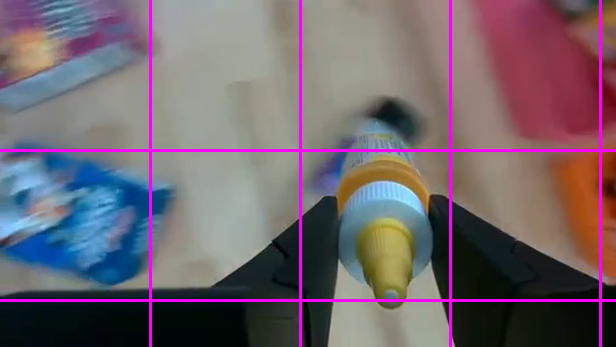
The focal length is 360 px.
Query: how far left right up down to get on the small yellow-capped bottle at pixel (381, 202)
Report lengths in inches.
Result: left by 0.1 inches, up by 0.4 inches
